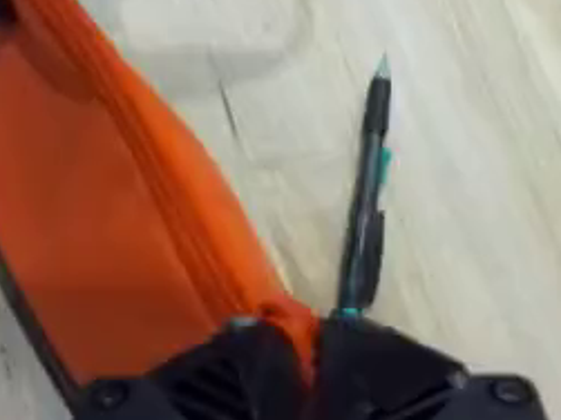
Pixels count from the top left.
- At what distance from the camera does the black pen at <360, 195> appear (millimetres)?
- 368mm from the camera.
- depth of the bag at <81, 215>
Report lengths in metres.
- 0.259m or so.
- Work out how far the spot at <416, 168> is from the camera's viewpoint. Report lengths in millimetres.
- About 392mm from the camera.
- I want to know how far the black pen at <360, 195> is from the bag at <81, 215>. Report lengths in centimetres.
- About 14.7cm apart.
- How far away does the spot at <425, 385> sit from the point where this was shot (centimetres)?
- Roughly 15.1cm.
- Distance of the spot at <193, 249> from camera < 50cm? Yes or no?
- Yes
